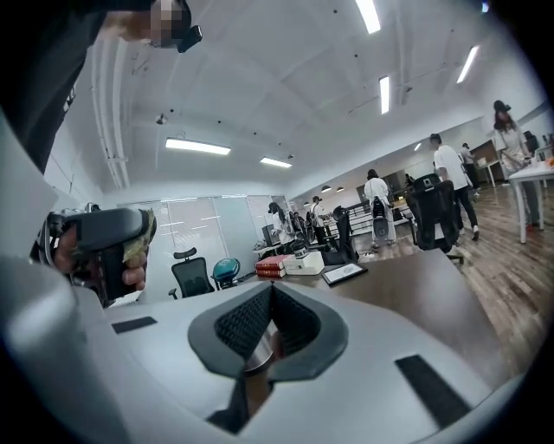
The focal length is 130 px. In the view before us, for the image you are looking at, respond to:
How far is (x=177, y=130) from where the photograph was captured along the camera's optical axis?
2.02 m

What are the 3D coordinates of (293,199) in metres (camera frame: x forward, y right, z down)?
(5.641, 0.818, -0.837)

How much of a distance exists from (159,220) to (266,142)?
11.804 feet

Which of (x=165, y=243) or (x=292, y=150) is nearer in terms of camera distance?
(x=165, y=243)

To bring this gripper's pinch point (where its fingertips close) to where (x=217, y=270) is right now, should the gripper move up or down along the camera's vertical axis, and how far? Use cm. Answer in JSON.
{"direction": "down", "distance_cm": 11.1}

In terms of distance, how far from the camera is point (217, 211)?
10.576ft

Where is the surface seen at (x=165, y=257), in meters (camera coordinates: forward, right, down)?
(2.097, -2.174, 0.792)

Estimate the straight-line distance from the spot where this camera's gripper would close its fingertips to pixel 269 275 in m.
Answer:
0.89

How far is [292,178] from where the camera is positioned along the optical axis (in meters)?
5.39

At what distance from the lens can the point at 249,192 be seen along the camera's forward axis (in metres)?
4.17

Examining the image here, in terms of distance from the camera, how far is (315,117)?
124.84 inches

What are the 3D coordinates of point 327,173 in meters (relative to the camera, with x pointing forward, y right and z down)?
(4.431, 1.907, -1.641)

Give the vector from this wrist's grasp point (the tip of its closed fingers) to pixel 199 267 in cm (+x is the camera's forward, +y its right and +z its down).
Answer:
(166.7, -115.1, 70.3)

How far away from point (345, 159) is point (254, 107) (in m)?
3.28

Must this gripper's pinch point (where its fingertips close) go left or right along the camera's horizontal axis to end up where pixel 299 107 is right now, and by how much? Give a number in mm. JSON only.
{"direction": "right", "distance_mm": 617}

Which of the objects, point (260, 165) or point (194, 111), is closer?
point (194, 111)

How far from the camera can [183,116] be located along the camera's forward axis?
1.94 meters

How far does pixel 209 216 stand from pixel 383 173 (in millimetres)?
6517

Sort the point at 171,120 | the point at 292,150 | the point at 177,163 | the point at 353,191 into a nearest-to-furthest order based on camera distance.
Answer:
the point at 171,120
the point at 177,163
the point at 292,150
the point at 353,191

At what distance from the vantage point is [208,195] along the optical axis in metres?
3.13

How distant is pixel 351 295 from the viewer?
0.41 meters

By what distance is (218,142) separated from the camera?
291.9 centimetres

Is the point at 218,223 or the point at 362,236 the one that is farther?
the point at 362,236

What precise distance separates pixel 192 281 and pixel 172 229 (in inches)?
54.09

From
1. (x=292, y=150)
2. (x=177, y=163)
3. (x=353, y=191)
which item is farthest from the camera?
(x=353, y=191)

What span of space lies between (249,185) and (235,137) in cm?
159.6

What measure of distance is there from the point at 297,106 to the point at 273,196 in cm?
309.6
